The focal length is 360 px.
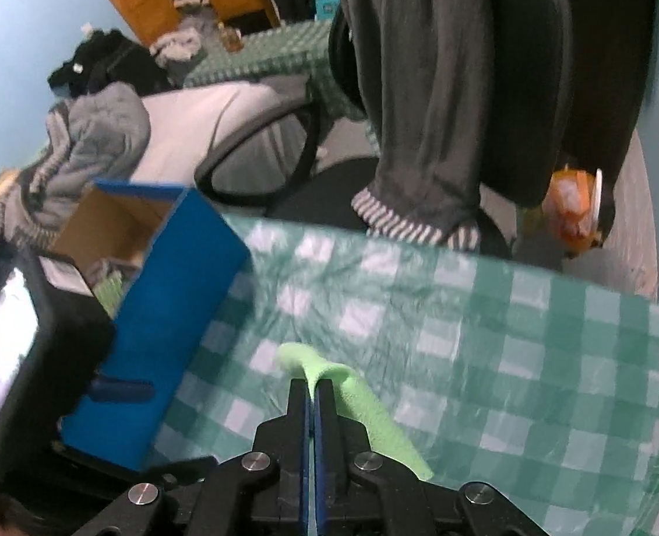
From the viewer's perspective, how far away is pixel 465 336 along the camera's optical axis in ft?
0.89

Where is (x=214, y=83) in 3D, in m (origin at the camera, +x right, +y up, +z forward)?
(-0.584, 0.984, 1.643)

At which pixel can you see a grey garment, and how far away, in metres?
(433, 98), 0.481 metres

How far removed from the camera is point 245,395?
0.987ft

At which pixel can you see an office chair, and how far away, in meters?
[527,86], 0.346 meters

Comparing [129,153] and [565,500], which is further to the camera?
[129,153]

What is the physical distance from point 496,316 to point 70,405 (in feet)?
0.95

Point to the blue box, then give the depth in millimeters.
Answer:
(171,343), 310 millimeters

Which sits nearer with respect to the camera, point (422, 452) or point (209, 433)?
point (422, 452)

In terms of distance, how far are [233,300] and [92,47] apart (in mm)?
2133

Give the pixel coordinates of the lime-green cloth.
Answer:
(358, 407)

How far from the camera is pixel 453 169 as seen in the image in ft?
1.73

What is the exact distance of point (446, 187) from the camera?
55.9 centimetres

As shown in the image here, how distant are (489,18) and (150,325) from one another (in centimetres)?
52.0

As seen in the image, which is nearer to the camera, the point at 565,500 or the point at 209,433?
the point at 565,500

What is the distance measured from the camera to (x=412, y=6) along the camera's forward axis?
406 mm

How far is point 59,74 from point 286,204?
1.97 meters

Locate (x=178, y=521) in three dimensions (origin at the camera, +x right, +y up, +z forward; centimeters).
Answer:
(-3.3, -5.6, 6.0)

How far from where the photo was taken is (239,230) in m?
0.41

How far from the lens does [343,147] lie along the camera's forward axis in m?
1.52

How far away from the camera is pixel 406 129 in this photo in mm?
569
